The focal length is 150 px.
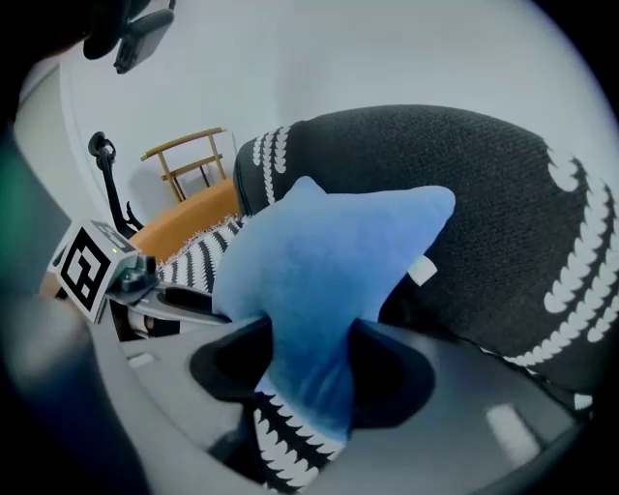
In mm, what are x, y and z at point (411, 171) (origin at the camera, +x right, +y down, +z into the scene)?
(121, -88, 138)

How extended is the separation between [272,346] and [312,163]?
0.864ft

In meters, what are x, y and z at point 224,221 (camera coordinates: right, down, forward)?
(-0.284, -0.092, 0.472)

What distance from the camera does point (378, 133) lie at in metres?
0.148

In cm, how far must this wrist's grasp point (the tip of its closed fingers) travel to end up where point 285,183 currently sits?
27.8

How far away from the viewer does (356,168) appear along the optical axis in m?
0.186

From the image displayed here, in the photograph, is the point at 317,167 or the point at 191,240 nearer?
the point at 317,167

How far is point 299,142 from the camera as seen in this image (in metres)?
0.241

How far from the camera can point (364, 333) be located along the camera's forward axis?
6.8 cm

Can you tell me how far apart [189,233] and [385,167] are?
1.791ft

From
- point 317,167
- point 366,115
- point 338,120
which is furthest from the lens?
point 317,167

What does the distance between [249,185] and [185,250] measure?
11.64 inches

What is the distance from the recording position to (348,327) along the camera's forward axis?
0.079m

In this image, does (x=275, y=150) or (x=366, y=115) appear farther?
(x=275, y=150)

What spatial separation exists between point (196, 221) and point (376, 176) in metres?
0.511

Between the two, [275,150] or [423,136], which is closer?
[423,136]

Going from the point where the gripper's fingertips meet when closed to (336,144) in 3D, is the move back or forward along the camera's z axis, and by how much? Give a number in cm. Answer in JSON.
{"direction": "forward", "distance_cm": 8.8}

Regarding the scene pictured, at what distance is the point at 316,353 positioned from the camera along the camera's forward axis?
0.077 metres

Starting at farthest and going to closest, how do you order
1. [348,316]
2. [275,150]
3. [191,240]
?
1. [191,240]
2. [275,150]
3. [348,316]

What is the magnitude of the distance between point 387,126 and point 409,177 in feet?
0.233

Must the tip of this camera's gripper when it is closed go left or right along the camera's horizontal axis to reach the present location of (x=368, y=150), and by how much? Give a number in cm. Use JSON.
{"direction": "right", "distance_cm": 8.8}

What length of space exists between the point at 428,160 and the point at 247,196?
47.2cm

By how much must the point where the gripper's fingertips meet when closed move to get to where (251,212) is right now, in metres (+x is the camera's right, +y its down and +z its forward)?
(-0.172, -0.171, 0.353)

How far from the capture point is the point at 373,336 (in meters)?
0.062

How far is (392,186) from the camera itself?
0.159m

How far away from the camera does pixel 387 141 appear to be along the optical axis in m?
0.145

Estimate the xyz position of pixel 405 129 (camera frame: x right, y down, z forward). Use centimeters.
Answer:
(11.5, -13.9, 12.5)
